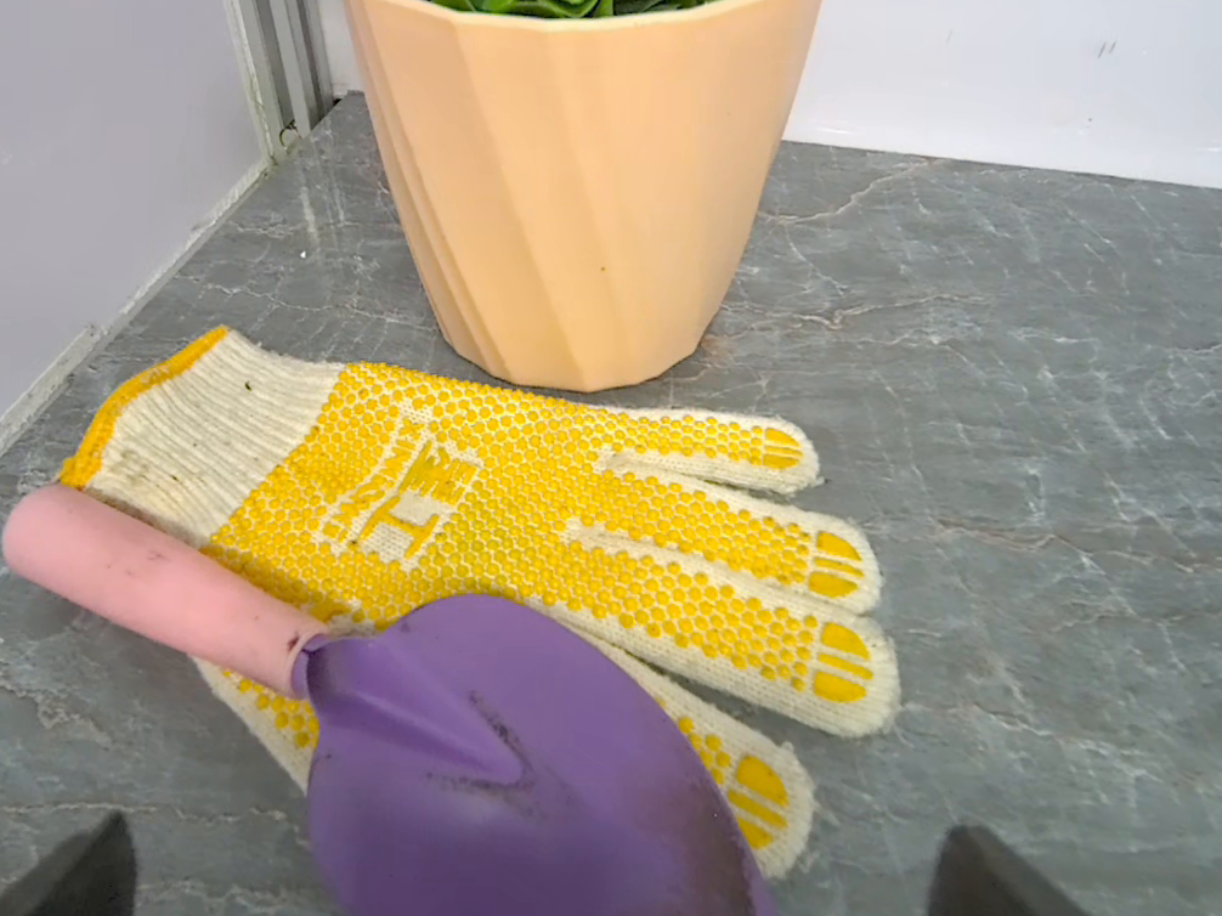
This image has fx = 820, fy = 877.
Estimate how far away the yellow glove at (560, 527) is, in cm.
24.4
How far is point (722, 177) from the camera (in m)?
0.228
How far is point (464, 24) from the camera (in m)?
0.187
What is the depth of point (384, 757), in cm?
17.2
